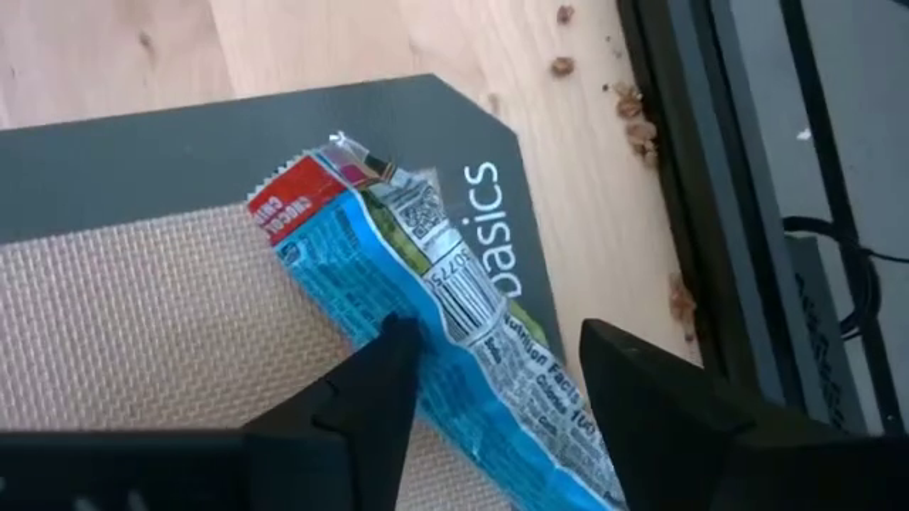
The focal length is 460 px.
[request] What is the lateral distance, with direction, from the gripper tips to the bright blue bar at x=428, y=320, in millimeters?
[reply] left: 16
